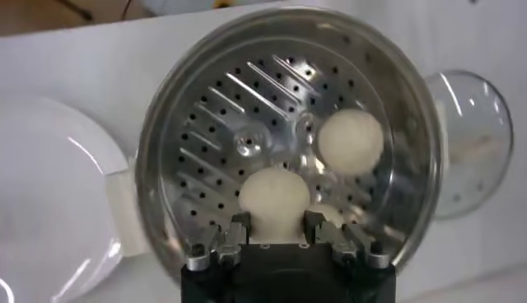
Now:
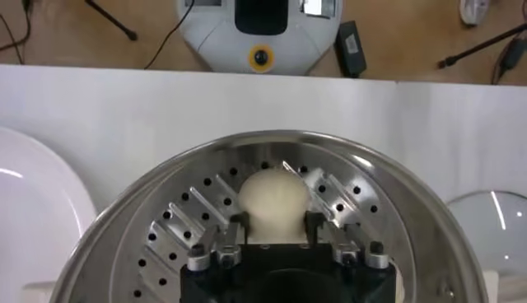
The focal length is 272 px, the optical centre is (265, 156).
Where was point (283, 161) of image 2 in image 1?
[273, 54]
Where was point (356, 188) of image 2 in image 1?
[335, 70]
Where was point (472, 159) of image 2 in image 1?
[426, 50]
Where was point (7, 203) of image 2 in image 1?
[41, 163]
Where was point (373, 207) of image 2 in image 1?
[351, 83]
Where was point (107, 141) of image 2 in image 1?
[113, 91]
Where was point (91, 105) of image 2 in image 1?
[91, 62]
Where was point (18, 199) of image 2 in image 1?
[49, 158]
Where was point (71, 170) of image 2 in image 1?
[90, 121]
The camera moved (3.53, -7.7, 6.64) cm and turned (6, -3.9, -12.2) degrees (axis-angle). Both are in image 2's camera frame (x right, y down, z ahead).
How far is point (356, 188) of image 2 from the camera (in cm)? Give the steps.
In image 1: (335, 70)
Lens distortion: small
Corrected for the turn = (335, 70) rotated by (-6, 3.9, 12.2) degrees = (367, 117)
Parallax in y = 117 - 188 = -71 px
Pixels from centre = 117 - 156 = -39 px
Depth = (focal length * move down - pixels from centre * move ahead) / parallax = (272 * (-7.7) - (-39) * 6.64) / (-71) = (-2094.4 - (-258.96)) / (-71) = -1835.44 / (-71) = 25.9 cm
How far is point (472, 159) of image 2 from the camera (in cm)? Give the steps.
In image 1: (426, 50)
Lens distortion: small
Corrected for the turn = (426, 50) rotated by (-6, 3.9, 12.2) degrees = (463, 116)
Parallax in y = 116 - 159 = -43 px
Pixels from centre = 116 - 156 = -40 px
Depth = (focal length * move down - pixels from centre * move ahead) / parallax = (272 * (-7.7) - (-40) * 6.64) / (-43) = (-2094.4 - (-265.6)) / (-43) = -1828.8 / (-43) = 42.5 cm
